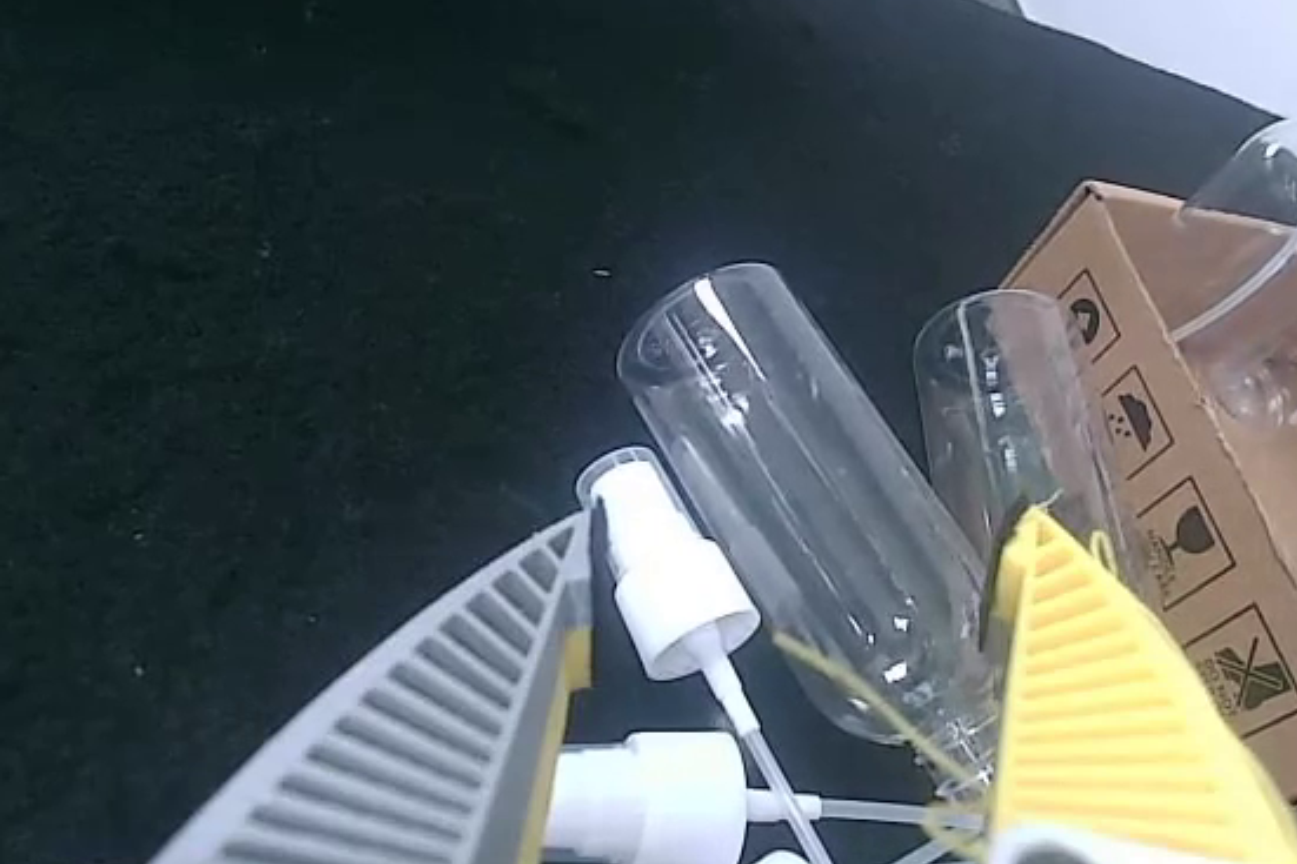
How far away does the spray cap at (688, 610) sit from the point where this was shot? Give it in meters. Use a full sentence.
Looking through the camera, the spray cap at (688, 610) is about 0.186 m away.

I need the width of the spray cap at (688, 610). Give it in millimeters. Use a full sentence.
The estimated width of the spray cap at (688, 610) is 19 mm.

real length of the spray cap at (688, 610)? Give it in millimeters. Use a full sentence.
Taking its longest dimension, the spray cap at (688, 610) measures about 42 mm.

